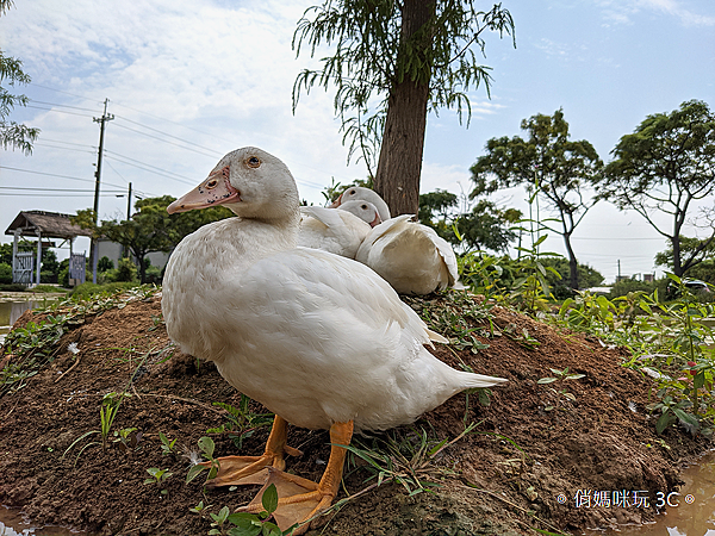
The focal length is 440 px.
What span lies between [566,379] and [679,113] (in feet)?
67.0

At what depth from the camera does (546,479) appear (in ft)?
5.35

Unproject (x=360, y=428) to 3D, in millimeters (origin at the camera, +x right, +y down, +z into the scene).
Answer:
(11, 584, 1607)

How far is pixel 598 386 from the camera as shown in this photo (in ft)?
7.84

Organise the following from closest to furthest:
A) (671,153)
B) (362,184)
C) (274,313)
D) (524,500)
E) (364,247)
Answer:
(274,313), (524,500), (364,247), (362,184), (671,153)

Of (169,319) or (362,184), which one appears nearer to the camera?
(169,319)

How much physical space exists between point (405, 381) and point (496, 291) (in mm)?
2321

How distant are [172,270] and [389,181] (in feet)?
8.52

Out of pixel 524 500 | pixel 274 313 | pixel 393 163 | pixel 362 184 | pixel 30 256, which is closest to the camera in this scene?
pixel 274 313

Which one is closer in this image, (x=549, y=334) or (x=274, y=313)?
(x=274, y=313)

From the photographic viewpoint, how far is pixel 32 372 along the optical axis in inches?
99.3

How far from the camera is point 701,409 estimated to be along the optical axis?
2336 mm

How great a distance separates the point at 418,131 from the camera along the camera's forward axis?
3719 mm

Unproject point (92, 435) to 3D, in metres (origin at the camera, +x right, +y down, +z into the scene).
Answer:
(-1.13, 0.71, 1.88)

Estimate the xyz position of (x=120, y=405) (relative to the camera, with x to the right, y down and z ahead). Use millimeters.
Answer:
(-1079, 628, 2012)

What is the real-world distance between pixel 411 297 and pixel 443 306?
0.67 ft

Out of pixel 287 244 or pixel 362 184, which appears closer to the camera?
pixel 287 244

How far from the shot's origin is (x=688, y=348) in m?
2.49

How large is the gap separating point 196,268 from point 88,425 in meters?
1.16

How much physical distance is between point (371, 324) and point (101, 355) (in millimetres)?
1810

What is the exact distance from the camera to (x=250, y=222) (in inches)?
58.8

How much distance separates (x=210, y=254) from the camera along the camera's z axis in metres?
1.33

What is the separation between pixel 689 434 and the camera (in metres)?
2.24
